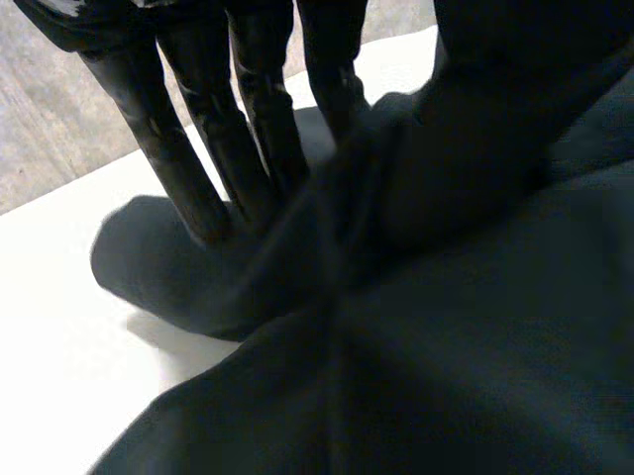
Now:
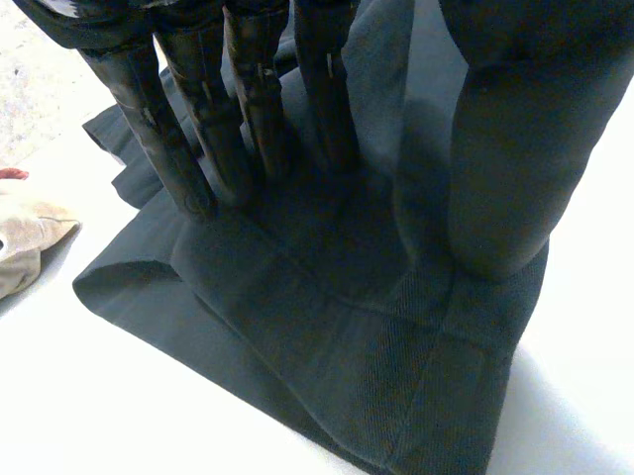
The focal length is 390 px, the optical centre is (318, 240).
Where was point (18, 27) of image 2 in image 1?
out of view
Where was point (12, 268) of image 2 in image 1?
out of view
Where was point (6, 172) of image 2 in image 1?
out of view
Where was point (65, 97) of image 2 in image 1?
out of view
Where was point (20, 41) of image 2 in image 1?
out of view
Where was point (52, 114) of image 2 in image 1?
out of view
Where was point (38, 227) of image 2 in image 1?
out of view
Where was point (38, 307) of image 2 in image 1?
out of view
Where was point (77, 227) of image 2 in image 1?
out of view
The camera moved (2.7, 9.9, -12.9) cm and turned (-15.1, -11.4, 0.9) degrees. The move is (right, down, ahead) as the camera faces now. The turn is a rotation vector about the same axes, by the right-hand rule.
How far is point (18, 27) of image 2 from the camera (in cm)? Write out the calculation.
Same point in image 1: out of view, so can't triangulate
Estimated depth ≈ 55.9 cm
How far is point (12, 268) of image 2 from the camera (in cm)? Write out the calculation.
Same point in image 1: out of view, so can't triangulate
Estimated depth ≈ 25.1 cm
